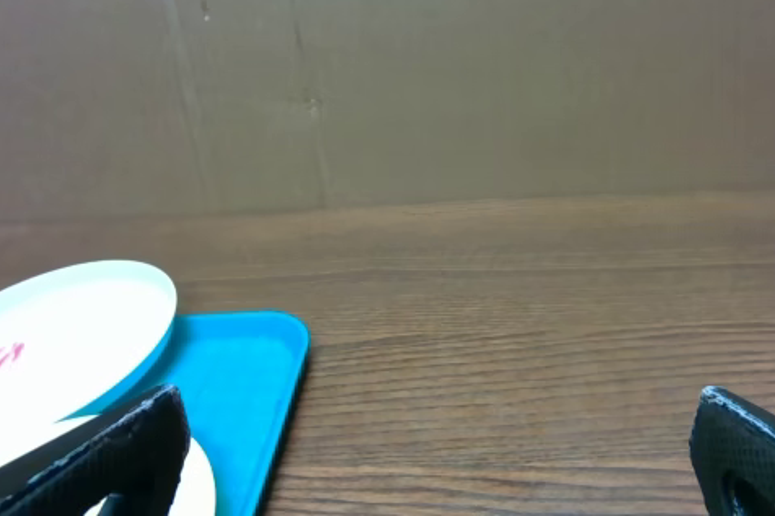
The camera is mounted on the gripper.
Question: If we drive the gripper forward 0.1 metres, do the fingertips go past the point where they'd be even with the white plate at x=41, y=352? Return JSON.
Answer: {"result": false}

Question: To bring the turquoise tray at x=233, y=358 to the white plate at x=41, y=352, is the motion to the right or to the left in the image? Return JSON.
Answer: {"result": "left"}

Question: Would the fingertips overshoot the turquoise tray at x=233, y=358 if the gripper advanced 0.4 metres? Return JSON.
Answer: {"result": true}

